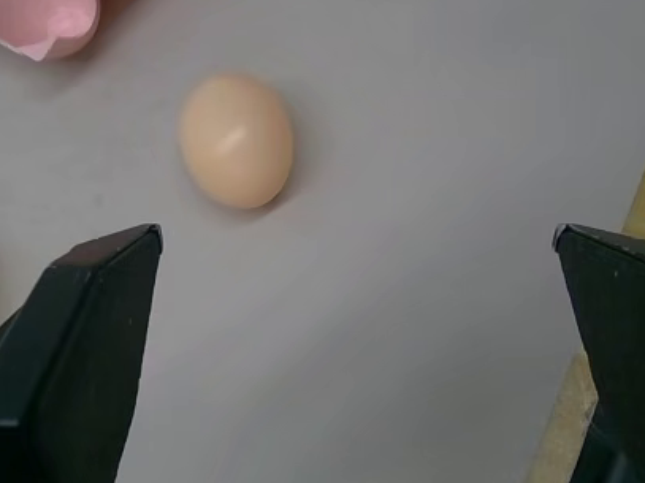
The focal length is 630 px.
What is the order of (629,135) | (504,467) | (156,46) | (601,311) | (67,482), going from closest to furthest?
1. (67,482)
2. (601,311)
3. (504,467)
4. (629,135)
5. (156,46)

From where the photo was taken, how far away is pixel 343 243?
0.705 feet

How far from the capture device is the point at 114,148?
237 mm

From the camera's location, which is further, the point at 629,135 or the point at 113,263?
the point at 629,135

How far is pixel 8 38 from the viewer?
23.7 cm

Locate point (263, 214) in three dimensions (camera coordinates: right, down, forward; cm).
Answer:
(-2.1, -1.0, 22.1)

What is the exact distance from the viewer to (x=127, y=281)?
8.3 cm

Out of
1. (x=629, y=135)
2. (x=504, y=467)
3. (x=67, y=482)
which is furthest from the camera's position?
(x=629, y=135)

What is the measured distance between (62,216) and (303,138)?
0.310 feet

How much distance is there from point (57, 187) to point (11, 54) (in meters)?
0.071

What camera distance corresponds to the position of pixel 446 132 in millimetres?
224

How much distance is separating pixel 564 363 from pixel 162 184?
0.150 metres

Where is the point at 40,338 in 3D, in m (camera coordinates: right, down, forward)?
(-0.030, 0.010, 0.065)

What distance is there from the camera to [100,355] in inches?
2.87

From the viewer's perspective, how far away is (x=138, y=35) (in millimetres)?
253

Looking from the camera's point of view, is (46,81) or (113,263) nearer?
(113,263)

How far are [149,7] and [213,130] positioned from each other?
94 millimetres

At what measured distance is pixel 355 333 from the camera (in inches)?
8.04

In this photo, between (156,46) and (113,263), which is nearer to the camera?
(113,263)

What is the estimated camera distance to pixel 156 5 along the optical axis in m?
0.257

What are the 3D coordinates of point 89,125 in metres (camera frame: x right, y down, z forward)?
(-0.092, -0.046, 0.241)

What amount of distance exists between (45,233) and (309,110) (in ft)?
0.357

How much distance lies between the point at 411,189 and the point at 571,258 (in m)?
0.118
